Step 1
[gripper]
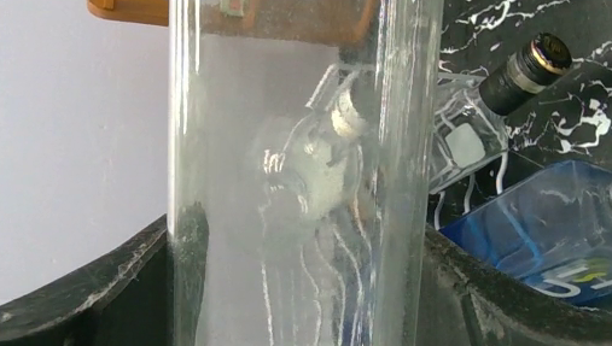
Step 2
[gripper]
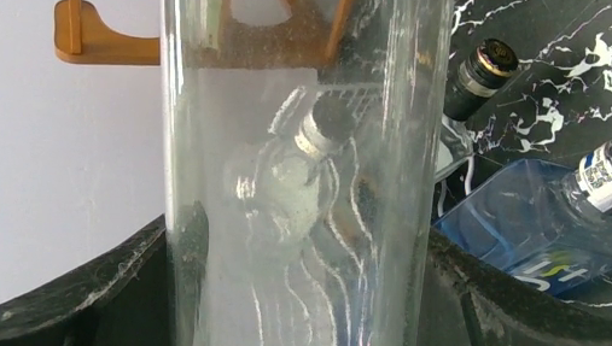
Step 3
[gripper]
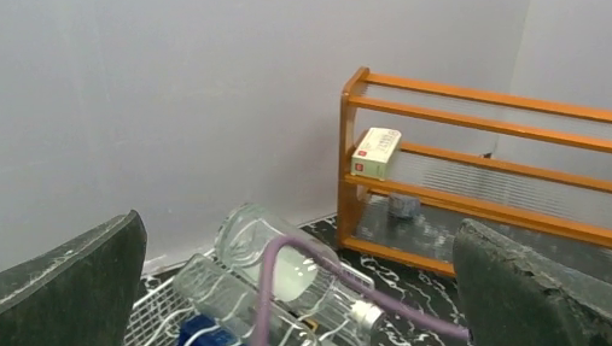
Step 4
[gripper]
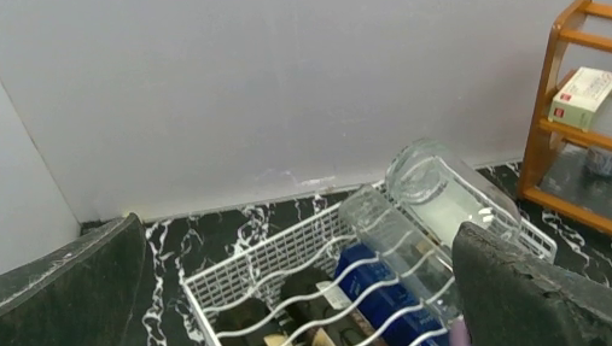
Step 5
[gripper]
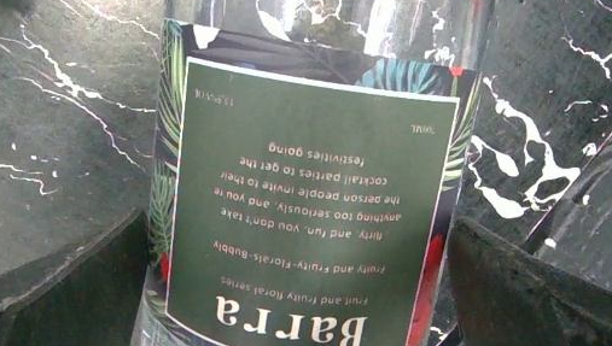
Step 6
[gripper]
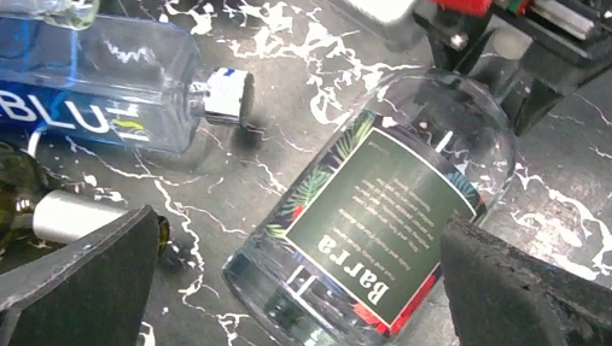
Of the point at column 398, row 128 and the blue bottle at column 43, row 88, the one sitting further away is the blue bottle at column 43, row 88.
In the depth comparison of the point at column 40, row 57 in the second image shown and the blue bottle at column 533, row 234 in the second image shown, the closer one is the blue bottle at column 533, row 234 in the second image shown.
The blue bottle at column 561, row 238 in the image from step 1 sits 27 centimetres from the camera.
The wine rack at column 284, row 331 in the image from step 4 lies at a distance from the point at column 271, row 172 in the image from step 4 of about 32 centimetres.
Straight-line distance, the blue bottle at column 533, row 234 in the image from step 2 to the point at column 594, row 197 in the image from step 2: 4 centimetres.
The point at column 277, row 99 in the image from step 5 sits 11 centimetres from the camera.
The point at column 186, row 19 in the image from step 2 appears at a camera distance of 9 centimetres.
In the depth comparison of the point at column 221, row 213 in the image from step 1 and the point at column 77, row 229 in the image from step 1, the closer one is the point at column 221, row 213 in the image from step 1.
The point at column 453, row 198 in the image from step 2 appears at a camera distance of 43 centimetres.
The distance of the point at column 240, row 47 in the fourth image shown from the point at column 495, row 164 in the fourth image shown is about 48 centimetres.
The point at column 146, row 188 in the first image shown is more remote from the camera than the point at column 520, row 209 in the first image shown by 33 centimetres.
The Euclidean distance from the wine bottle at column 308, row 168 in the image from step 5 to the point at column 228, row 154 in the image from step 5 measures 2 centimetres.
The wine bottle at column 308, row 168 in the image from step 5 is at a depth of 11 centimetres.
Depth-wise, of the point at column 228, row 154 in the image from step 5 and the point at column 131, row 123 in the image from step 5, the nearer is the point at column 228, row 154 in the image from step 5.
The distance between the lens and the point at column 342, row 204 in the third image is 85 centimetres.
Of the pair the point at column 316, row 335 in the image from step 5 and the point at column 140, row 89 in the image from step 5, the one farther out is the point at column 140, row 89 in the image from step 5.
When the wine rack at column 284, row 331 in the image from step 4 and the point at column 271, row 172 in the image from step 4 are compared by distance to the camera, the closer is the wine rack at column 284, row 331 in the image from step 4.
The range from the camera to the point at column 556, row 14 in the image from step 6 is 19 centimetres.
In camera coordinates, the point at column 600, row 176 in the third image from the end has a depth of 85 centimetres.
